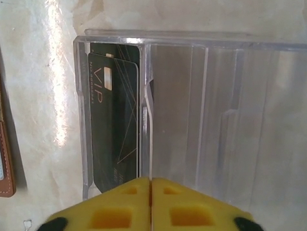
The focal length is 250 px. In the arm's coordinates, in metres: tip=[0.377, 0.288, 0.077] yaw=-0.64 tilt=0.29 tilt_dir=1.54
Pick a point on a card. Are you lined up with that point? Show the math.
Card: pixel (114, 124)
Where the gripper would land: (168, 130)
Error right in the picture ≈ -0.024 m
Error up in the picture ≈ 0.013 m
Picture right, in the arm's axes = (cos(yaw), sin(yaw)) = (cos(-0.64), sin(-0.64)) = (0.802, -0.597)
Picture up, in the arm's axes = (-sin(yaw), cos(yaw)) = (0.597, 0.802)
Move = error right * picture right + error up * picture up = -0.024 * (0.802, -0.597) + 0.013 * (0.597, 0.802) = (-0.011, 0.025) m
Goal = tip + move = (0.377, 0.288) + (-0.011, 0.025) = (0.366, 0.313) m
Length of the move = sqrt((-0.011)^2 + 0.025^2) = 0.027 m
Lined up (within 0.02 m)? 0.027 >= 0.02, so no
